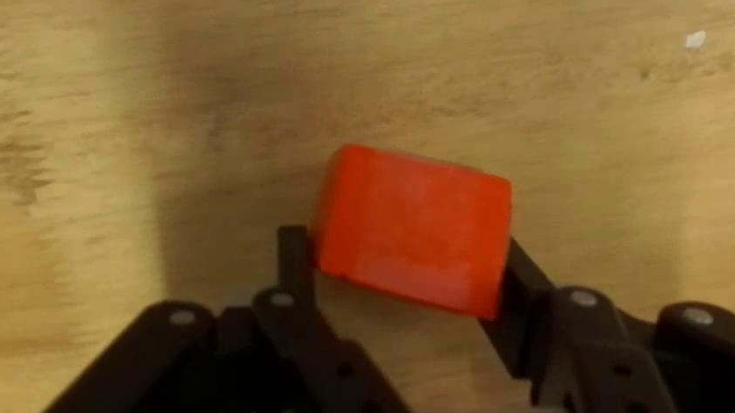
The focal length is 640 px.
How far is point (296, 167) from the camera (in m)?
0.174
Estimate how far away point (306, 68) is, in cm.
16.7
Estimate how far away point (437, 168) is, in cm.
14.3
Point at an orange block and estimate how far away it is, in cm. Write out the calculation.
Pixel: (415, 231)
Endpoints: (399, 295), (431, 159)
Apparent size = √((431 − 399)² + (295 − 159)²) = 140 px
Actual size ≈ 3.1 cm
Depth = focal length × actual size ÷ apparent size = 640 × 3.1 ÷ 140 = 14.2 cm
